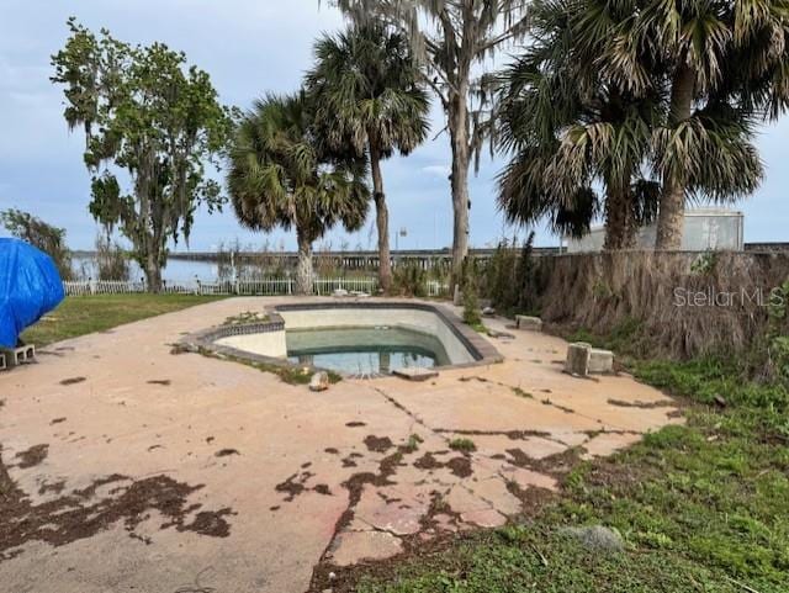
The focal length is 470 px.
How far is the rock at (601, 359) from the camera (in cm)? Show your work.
Endpoints: (601, 349), (601, 373)
Real span ≈ 27.3 cm
Span in pixels = 373 - 349 = 24 px
Distance from the camera = focal length × real span / span in pixels = 470 × 27.3 / 24 = 534.6 cm
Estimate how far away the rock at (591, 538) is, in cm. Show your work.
Endpoints: (560, 532), (624, 542)
Real span ≈ 26.6 cm
Span in pixels = √((624 - 560)² + (542 - 532)²) = 65 px
Distance from the camera = focal length × real span / span in pixels = 470 × 26.6 / 65 = 192.3 cm
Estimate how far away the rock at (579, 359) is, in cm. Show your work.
Endpoints: (578, 342), (578, 376)
Real span ≈ 37.4 cm
Span in pixels = 376 - 342 = 34 px
Distance from the camera = focal length × real span / span in pixels = 470 × 37.4 / 34 = 517.0 cm
